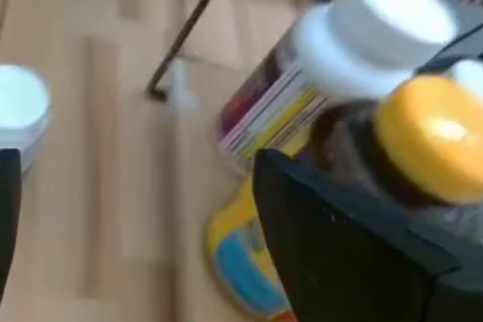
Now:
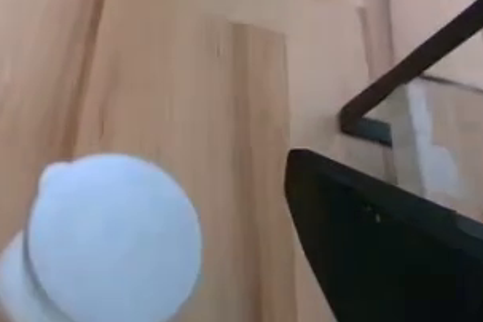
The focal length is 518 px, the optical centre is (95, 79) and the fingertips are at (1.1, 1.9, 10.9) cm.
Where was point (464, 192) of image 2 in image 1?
[199, 113]
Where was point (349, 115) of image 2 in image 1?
[151, 86]
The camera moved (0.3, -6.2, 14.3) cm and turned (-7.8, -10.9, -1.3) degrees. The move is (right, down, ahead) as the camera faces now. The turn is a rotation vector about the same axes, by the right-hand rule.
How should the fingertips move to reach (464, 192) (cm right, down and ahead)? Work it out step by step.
Same point in image 1: (199, 113)
Lens distortion: small
Without the rotation = (199, 113) rotated by (7.8, 10.9, 1.3) degrees = (307, 46)
Parallax in x = 307 − 464 = -157 px
Pixels from centre = 307 − 95 = 212 px
Depth = (focal length × move right − pixels from centre × move ahead) / parallax = (518 × 0.3 − 212 × 14.3) / (-157) = (155.4 − 3031.6) / (-157) = -2876.2 / (-157) = 18.3 cm
Right of the camera ≈ 13.2 cm
Down from the camera ≈ 4.0 cm
From the fingertips = (right, down, depth) − fingertips = (13.2, 4.0, 18.3) − (1.1, 1.9, 10.9) = (12.1, 2.1, 7.4) cm
Is that point where the fingertips would close? no
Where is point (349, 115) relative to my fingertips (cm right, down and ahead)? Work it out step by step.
Same point in image 1: (151, 86)
Lens distortion: small
Without the rotation = (151, 86) rotated by (7.8, 10.9, 1.3) degrees = (256, 16)
Parallax in y = 16 − 115 = -99 px
Pixels from centre = 16 − 79 = -63 px
Depth = (focal length × move down − pixels from centre × move ahead) / parallax = (518 × (-6.2) − (-63) × 14.3) / (-99) = (-3211.6 − (-900.9)) / (-99) = -2310.7 / (-99) = 23.3 cm
Right of the camera = (x − centre x) × depth / focal length = (349 − 95) × 23.3 / 518 = 11.4 cm
Down from the camera = (y − centre y) × depth / focal length = (115 − 79) × 23.3 / 518 = 1.6 cm
From the fingertips = (right, down, depth) − fingertips = (11.4, 1.6, 23.3) − (1.1, 1.9, 10.9) = (10.3, -0.3, 12.4) cm
Is that point where the fingertips would close? no
